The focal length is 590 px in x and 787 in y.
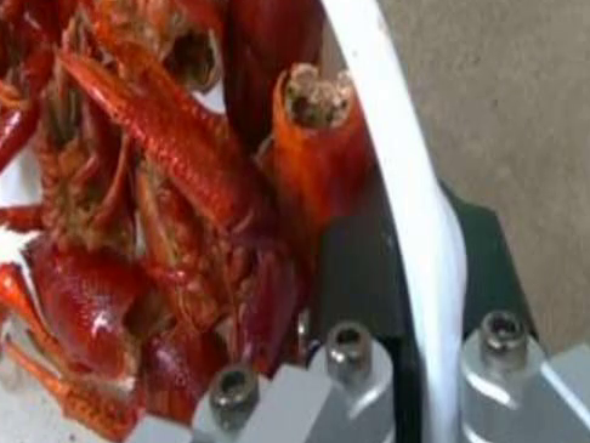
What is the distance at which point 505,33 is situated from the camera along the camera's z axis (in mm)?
692

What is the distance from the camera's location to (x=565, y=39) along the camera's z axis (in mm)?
659

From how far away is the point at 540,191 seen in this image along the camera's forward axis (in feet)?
2.261

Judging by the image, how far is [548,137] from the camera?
0.679m

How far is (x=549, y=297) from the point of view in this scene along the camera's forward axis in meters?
0.697

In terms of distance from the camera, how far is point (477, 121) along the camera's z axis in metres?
0.719

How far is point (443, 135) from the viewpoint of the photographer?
74.0 centimetres
